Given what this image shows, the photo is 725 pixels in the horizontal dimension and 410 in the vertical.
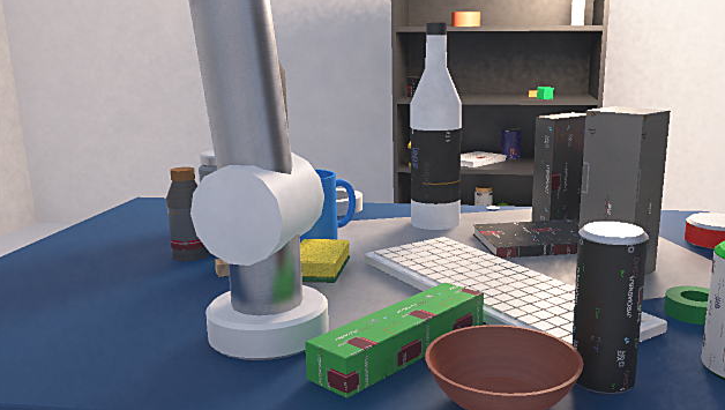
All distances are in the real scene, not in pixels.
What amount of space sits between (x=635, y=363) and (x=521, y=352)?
3.66 inches

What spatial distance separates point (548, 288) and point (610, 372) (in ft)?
0.67

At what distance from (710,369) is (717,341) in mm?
28

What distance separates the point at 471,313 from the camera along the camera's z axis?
2.154 ft

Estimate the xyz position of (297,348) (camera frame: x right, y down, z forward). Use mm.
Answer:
(-59, 130, 622)

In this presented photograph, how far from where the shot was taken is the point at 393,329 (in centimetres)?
58.7

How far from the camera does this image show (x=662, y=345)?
24.37 inches

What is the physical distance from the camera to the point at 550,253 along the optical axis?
0.89 m

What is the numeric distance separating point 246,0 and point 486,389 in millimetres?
376

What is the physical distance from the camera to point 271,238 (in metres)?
0.59

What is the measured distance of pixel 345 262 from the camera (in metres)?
0.87

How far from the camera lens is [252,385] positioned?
576 mm

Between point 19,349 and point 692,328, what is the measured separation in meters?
0.65

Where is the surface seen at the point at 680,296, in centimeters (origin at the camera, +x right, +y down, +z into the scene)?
(33.2, 9.5, 68.8)

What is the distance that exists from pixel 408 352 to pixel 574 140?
0.56 metres

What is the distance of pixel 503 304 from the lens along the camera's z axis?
0.68 metres

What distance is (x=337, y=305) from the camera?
0.74 meters

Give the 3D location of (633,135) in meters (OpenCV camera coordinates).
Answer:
(0.303, -0.078, 0.744)
